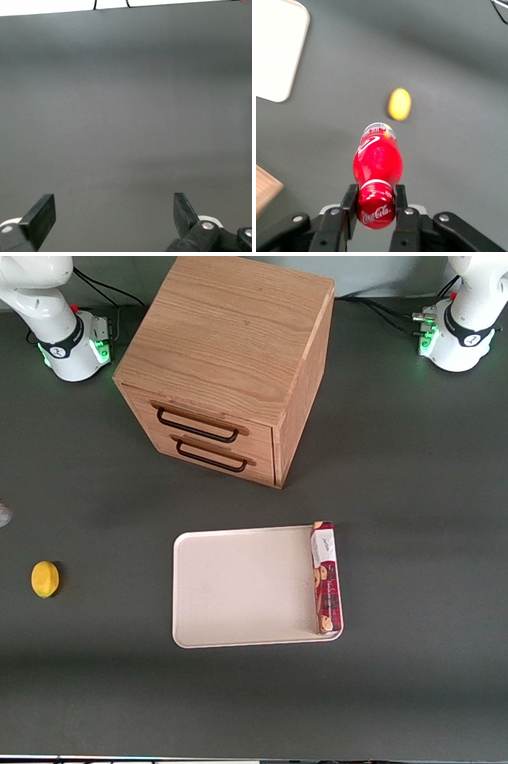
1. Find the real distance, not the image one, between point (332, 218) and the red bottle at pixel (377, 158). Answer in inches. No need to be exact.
3 inches
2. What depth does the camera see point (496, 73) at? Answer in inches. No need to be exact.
23 inches
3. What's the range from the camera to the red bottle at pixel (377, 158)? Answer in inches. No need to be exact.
7 inches
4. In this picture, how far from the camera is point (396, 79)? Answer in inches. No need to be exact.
23 inches
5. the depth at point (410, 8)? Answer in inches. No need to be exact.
22 inches
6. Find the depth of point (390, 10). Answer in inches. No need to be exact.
22 inches
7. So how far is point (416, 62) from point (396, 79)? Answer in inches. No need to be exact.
3 inches
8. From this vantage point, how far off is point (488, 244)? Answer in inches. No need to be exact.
3 inches
